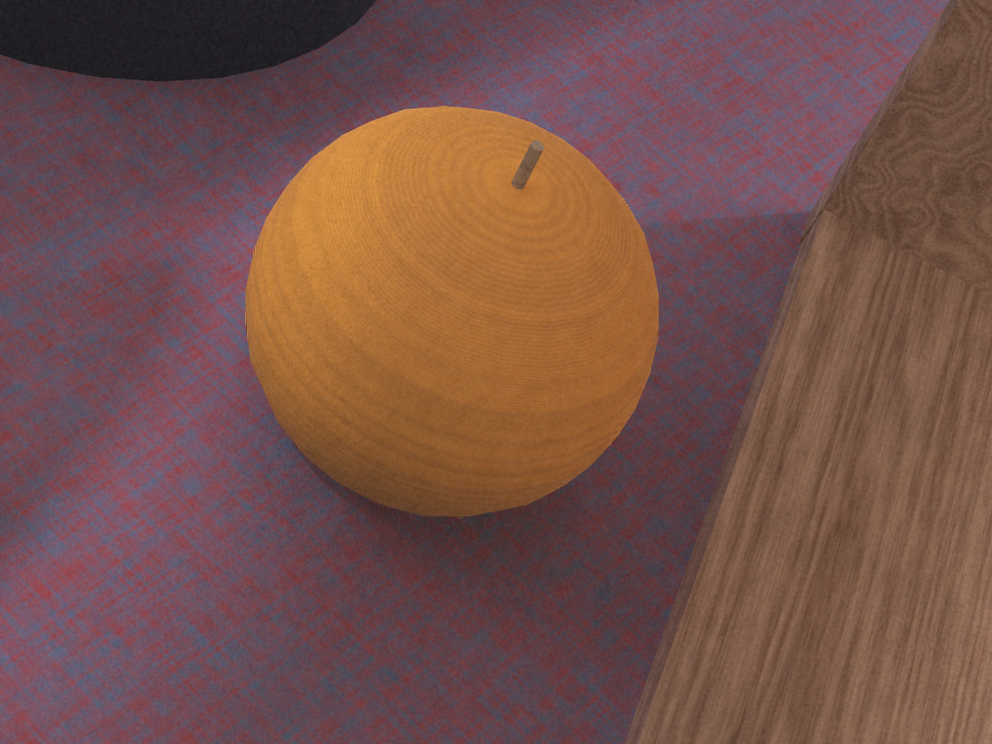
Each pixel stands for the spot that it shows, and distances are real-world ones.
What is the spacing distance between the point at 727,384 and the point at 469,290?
4.71 inches

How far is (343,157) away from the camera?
419 millimetres

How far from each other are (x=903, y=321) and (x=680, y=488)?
0.075 meters

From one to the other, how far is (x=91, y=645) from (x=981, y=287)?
235mm

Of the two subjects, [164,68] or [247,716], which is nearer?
[247,716]

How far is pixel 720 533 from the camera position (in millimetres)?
460

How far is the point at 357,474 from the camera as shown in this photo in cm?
42.0

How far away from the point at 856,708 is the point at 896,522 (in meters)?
0.051

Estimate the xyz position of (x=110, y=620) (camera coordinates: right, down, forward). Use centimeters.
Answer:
(-6.9, 4.5, 41.3)

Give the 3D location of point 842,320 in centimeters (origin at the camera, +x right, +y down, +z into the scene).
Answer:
(7.7, -1.2, 51.2)

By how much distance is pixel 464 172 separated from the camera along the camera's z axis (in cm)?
41.1

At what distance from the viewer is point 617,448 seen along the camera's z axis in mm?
482

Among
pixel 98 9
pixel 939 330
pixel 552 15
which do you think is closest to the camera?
pixel 98 9

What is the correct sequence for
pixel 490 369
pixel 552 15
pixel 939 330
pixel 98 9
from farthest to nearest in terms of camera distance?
pixel 552 15, pixel 939 330, pixel 98 9, pixel 490 369

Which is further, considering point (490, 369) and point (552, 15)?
point (552, 15)

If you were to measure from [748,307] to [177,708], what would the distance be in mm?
179

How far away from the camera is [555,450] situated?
416 millimetres

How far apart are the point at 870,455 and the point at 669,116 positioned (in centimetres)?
11.1

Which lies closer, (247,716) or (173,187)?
(247,716)

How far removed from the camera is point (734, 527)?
1.516 ft

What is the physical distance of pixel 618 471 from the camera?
18.80 inches

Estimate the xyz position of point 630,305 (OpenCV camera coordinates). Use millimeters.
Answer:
(24, -12, 417)

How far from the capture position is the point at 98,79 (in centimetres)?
49.7
